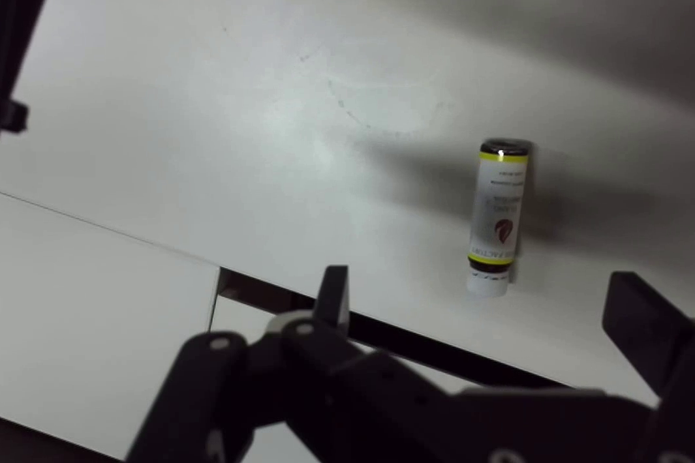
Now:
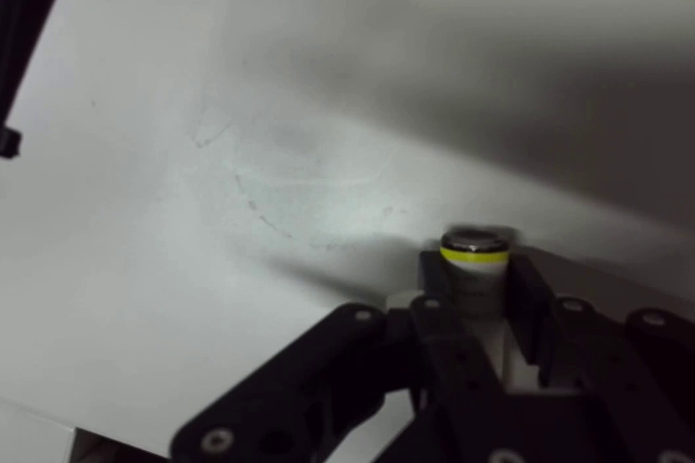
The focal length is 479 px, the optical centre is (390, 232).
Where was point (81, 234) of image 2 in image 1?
[219, 128]
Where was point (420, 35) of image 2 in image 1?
out of view
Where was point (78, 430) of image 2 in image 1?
[221, 269]
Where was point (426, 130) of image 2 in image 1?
[469, 43]
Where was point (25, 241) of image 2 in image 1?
[179, 134]
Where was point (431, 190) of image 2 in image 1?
[471, 90]
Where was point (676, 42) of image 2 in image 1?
out of view
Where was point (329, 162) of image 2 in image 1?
[396, 70]
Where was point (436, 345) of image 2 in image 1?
on the gripper
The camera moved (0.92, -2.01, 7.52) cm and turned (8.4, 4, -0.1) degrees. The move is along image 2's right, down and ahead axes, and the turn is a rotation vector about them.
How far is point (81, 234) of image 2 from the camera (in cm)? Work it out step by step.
Same point in image 1: (219, 128)
Lens distortion: small
Corrected for the turn = (219, 128) rotated by (-8.4, -4, 0.1) degrees = (184, 198)
Shift in x = 184 - 81 = 103 px
Pixels from centre = 184 - 390 = -206 px
Depth = (focal length * move right - pixels from centre * move ahead) / shift = (479 * 0.92 - (-206) * 7.52) / 103 = (440.68 - (-1549.12)) / 103 = 1989.8 / 103 = 19.3 cm
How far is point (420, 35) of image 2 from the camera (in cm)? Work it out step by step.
Same point in image 1: out of view, so can't triangulate
Depth ≈ 17.1 cm
